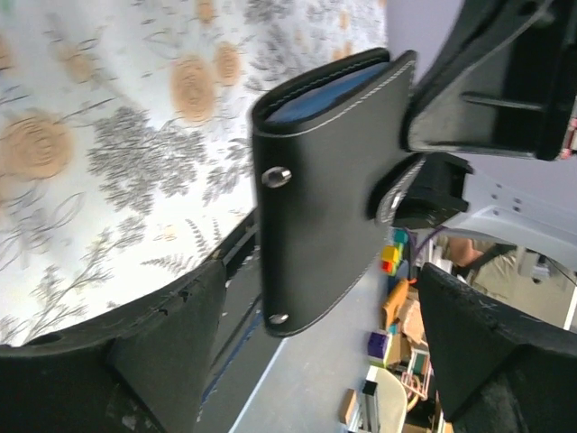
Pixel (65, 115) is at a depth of 187 mm.
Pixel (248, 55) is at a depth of 306 mm.
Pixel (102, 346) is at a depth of 71 mm.
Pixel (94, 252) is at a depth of 207 mm.
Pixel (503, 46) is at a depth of 156 mm.
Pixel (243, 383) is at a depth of 345 mm.
